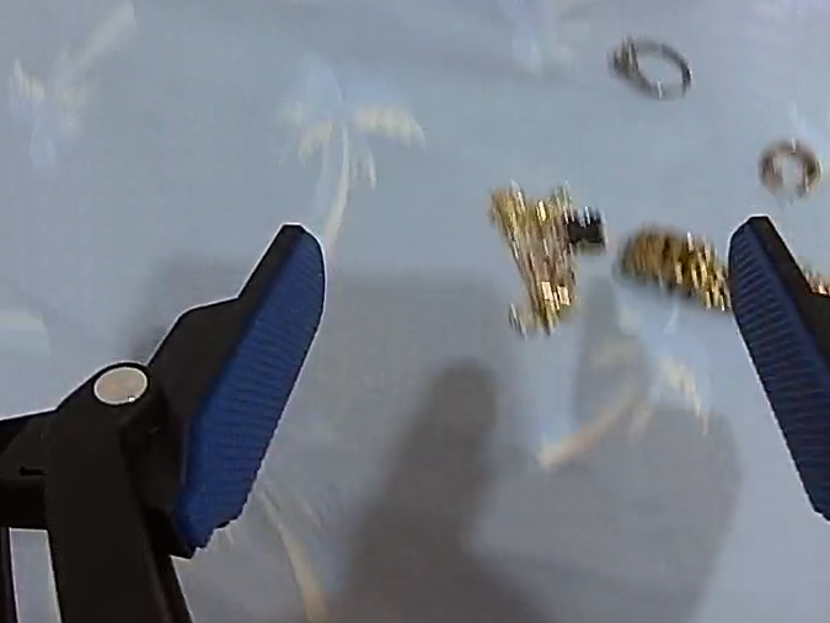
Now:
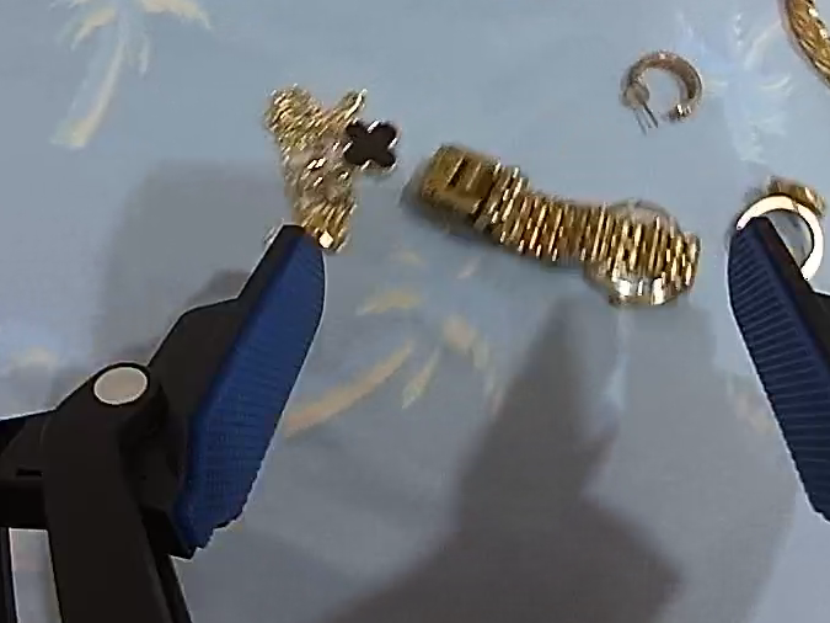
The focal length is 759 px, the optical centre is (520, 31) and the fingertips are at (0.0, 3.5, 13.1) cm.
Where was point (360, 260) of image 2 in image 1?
[586, 324]
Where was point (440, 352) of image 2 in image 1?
[658, 392]
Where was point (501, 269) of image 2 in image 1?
[696, 321]
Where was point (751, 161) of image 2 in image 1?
out of view
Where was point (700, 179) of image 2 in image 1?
[826, 240]
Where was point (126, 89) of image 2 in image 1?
[358, 198]
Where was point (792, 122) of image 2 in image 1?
out of view
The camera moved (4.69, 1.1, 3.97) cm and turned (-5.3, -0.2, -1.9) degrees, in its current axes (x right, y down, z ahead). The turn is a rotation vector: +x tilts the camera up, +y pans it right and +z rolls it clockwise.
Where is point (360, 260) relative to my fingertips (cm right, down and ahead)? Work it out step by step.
Match in image 1: (586, 324)
Lens distortion: large, but it has little effect on this depth
Without the rotation = (586, 324) rotated by (5.3, 0.2, 1.9) degrees = (578, 248)
Shift in x = 578 - 360 = 218 px
Pixels from centre = 578 - 520 = 58 px
Depth = (focal length * move right - pixels from centre * move ahead) / shift = (759 * 4.69 - 58 * 3.97) / 218 = (3559.71 - 230.26) / 218 = 3329.45 / 218 = 15.3 cm
Right of the camera ~ -3.4 cm
Down from the camera ~ 4.8 cm
Offset = (right, down, depth) - fingertips = (-3.4, 4.8, 15.3) - (0.0, 3.5, 13.1) = (-3.4, 1.3, 2.2) cm
Is that point where the fingertips would close? no
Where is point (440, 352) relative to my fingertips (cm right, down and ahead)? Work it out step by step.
Match in image 1: (658, 392)
Lens distortion: too large to triangulate
Estimated depth ~ 13.6 cm
Right of the camera ~ -1.5 cm
Down from the camera ~ 6.2 cm
Offset = (right, down, depth) - fingertips = (-1.5, 6.2, 13.6) - (0.0, 3.5, 13.1) = (-1.5, 2.7, 0.5) cm
Is that point where the fingertips would close? no
